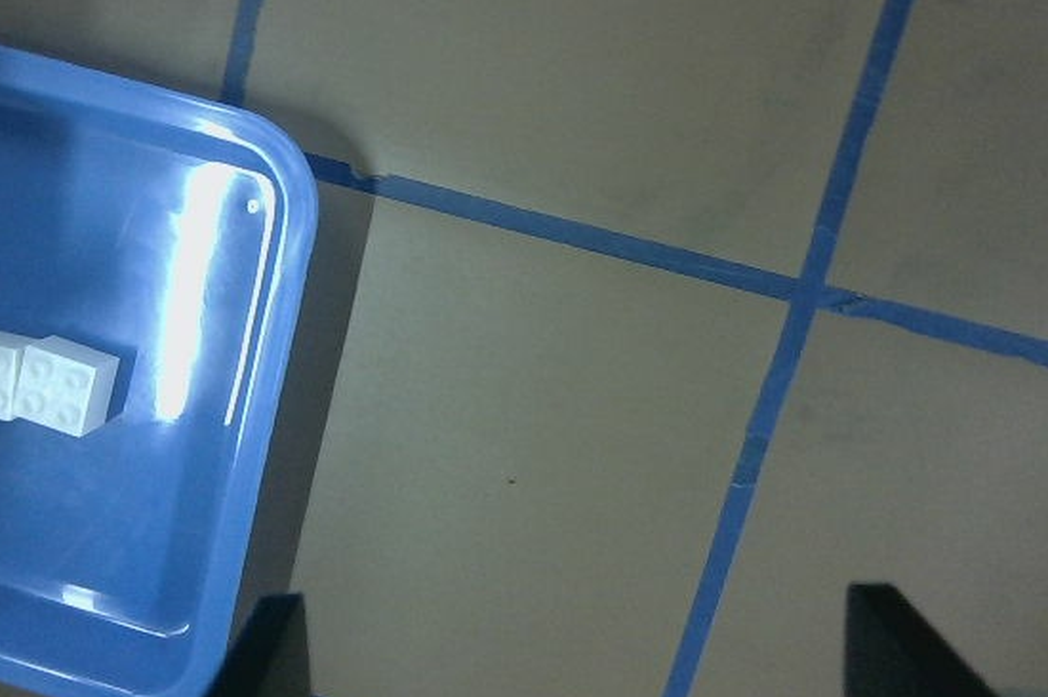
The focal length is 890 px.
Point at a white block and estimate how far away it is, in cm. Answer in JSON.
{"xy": [67, 379], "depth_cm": 36.5}
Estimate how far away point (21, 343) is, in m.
0.38
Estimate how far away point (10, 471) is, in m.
0.40
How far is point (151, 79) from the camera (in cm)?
36.1
